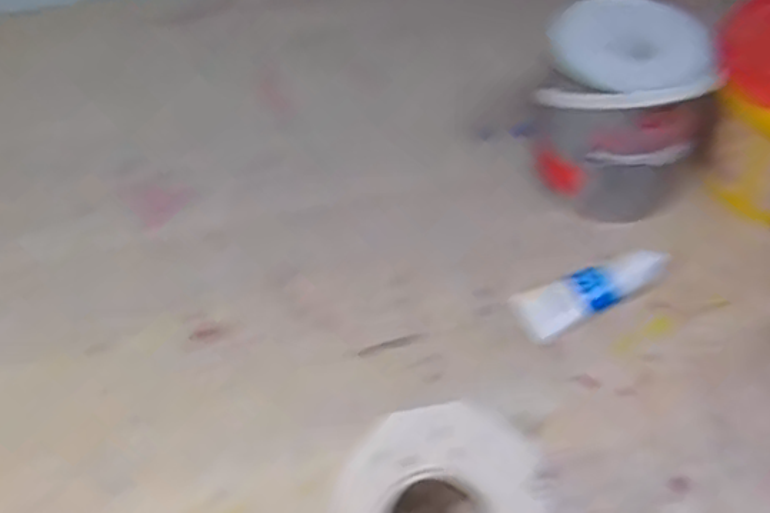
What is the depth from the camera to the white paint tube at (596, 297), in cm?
77.0
